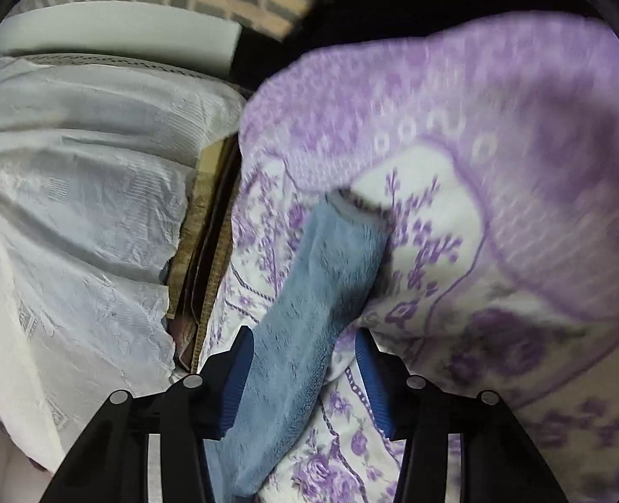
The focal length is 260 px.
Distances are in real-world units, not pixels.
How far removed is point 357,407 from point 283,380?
0.07 metres

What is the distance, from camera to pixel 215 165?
19.23 inches

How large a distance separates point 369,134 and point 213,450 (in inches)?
16.45

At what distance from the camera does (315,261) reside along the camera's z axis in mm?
164

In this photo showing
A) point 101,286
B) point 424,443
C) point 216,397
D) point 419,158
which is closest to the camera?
point 424,443

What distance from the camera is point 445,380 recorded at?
87 millimetres

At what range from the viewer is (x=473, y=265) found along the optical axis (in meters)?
0.08

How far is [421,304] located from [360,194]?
74 millimetres

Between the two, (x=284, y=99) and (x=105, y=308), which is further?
(x=105, y=308)

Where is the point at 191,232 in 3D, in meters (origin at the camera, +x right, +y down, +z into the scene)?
(-0.249, -0.042, 0.510)

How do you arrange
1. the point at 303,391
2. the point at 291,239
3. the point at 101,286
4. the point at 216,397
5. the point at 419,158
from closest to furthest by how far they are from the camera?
1. the point at 216,397
2. the point at 419,158
3. the point at 303,391
4. the point at 291,239
5. the point at 101,286

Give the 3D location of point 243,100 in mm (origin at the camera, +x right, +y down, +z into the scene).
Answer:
(-131, -306, 451)

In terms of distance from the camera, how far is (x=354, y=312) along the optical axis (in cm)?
13.7

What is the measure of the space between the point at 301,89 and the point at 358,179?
0.449ft

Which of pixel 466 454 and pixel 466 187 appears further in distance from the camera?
pixel 466 187

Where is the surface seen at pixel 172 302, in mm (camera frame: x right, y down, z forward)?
(-313, 113, 529)

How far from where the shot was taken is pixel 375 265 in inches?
5.01

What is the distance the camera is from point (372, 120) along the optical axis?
140 millimetres

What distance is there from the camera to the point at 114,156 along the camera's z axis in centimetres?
41.1

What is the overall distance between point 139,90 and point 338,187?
55.3 centimetres

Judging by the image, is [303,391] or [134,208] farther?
[134,208]

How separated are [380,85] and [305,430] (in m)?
0.23

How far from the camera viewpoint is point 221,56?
0.41 metres
